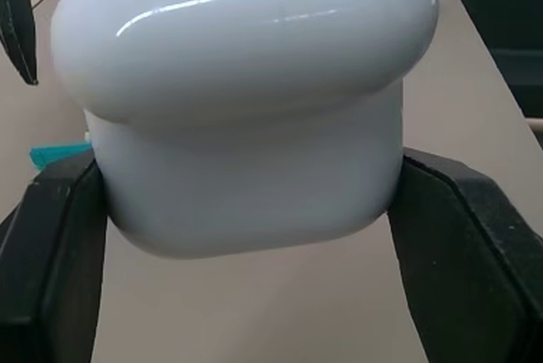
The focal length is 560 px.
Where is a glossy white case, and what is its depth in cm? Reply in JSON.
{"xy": [236, 81], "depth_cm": 7.0}
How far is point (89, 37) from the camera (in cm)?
6.8
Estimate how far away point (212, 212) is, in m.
0.088
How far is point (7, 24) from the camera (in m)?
0.262
